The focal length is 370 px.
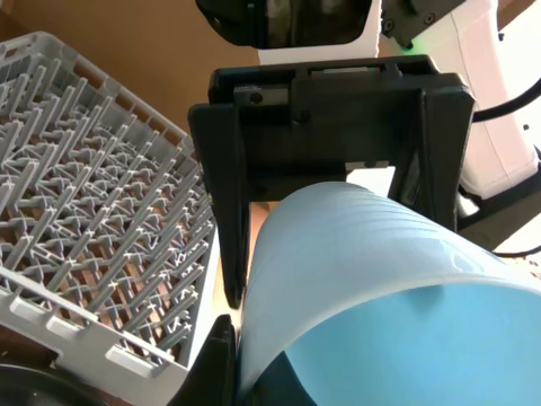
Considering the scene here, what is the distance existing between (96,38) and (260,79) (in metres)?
0.789

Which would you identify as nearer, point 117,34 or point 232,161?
point 232,161

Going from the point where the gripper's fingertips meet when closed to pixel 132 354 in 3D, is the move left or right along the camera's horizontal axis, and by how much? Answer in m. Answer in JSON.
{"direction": "left", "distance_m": 0.150}

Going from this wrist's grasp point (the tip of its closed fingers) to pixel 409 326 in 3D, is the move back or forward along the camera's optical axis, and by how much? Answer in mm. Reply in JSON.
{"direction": "forward", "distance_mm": 24}

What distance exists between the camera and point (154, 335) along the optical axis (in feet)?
1.649

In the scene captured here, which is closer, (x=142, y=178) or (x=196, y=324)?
(x=196, y=324)

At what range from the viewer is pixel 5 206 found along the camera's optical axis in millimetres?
474

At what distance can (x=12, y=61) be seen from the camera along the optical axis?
582mm

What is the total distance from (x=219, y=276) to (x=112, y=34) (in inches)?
22.62

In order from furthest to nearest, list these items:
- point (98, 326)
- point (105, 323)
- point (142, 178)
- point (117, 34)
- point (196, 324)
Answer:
point (117, 34), point (142, 178), point (196, 324), point (105, 323), point (98, 326)

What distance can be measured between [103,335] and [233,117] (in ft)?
1.083

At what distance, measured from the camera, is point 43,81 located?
2.144ft

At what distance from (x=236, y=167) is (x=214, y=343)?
0.257 ft

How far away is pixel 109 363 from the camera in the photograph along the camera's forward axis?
1.294 feet

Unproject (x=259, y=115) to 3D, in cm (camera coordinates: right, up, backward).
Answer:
(-0.5, 3.9, -16.6)

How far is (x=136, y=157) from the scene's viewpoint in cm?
68.8

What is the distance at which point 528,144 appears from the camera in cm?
30.6

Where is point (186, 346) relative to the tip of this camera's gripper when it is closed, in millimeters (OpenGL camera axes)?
(-112, -171, -417)

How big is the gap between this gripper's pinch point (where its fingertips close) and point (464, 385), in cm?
6.8

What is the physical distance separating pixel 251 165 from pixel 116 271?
0.390m

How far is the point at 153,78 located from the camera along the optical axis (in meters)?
0.806

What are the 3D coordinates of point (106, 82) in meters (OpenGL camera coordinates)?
(-0.325, 0.238, -0.701)

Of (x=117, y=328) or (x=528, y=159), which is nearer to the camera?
(x=528, y=159)

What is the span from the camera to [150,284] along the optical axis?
49.5 centimetres

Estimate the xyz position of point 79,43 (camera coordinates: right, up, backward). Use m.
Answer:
(-0.429, 0.359, -0.790)

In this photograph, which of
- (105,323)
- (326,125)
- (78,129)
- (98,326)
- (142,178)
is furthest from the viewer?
(142,178)

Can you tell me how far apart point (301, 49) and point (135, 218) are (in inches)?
20.01
